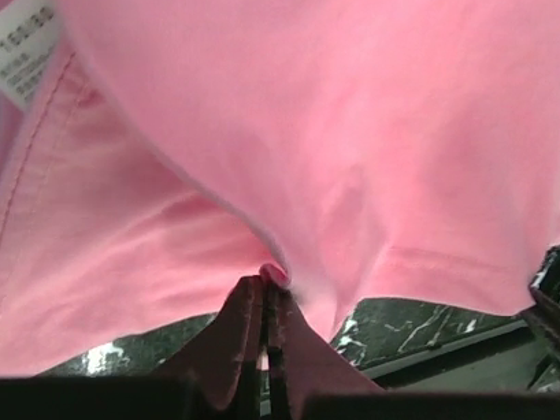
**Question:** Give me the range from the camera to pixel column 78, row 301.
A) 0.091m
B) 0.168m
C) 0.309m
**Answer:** B

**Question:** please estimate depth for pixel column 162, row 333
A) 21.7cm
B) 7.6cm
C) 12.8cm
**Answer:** A

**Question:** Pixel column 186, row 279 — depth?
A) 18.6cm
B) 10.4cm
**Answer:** A

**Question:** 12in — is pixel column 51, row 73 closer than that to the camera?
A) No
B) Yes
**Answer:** B

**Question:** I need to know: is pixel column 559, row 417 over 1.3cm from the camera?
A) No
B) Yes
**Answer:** B

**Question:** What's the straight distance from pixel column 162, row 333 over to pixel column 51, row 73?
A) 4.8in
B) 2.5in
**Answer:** A

